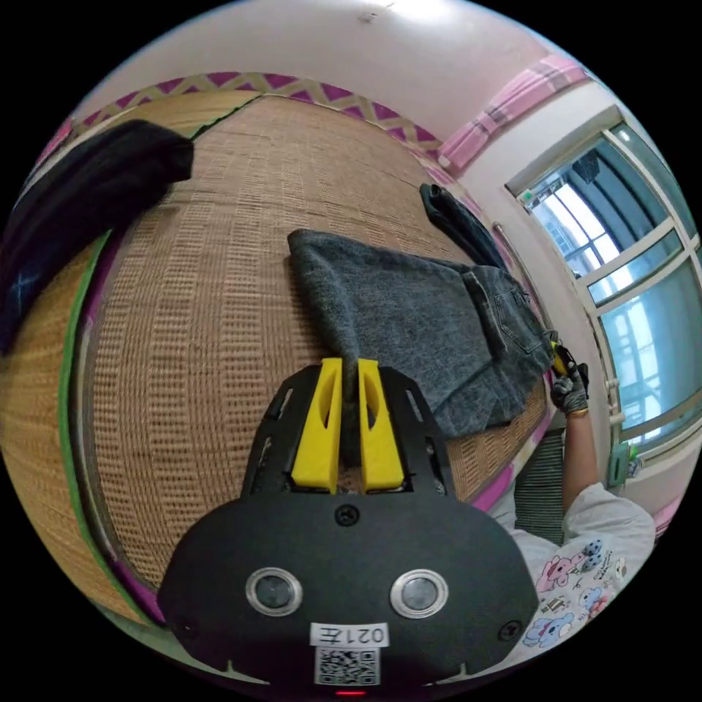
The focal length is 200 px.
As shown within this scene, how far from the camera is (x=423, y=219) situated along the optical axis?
16.10 inches

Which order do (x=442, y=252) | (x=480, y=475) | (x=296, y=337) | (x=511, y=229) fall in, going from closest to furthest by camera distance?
1. (x=296, y=337)
2. (x=480, y=475)
3. (x=442, y=252)
4. (x=511, y=229)

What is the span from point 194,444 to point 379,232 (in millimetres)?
364

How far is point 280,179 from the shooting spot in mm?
244

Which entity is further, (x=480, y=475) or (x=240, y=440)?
(x=480, y=475)

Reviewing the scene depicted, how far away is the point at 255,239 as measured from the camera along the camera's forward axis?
19.4 cm

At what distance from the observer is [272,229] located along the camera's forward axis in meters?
0.209

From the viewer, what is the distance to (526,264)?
93.7 centimetres

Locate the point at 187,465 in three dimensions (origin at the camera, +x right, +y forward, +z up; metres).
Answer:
(-0.125, 0.108, -0.080)

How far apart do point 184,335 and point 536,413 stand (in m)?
0.705

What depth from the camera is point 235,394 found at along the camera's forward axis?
0.475ft

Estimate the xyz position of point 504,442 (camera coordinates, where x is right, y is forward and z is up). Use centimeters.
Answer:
(27.2, 30.1, -15.6)

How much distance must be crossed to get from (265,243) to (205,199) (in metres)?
0.124

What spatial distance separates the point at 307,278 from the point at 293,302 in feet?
0.089

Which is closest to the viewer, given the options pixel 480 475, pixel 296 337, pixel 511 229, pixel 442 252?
pixel 296 337

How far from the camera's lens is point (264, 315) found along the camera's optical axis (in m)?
0.176

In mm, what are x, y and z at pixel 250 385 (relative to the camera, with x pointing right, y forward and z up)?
(-86, 153, -22)

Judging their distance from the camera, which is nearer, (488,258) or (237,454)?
(237,454)

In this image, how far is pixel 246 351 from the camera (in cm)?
15.9

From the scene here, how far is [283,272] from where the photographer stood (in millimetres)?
199

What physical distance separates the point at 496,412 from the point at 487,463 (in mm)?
85

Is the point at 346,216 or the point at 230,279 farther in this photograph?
the point at 346,216
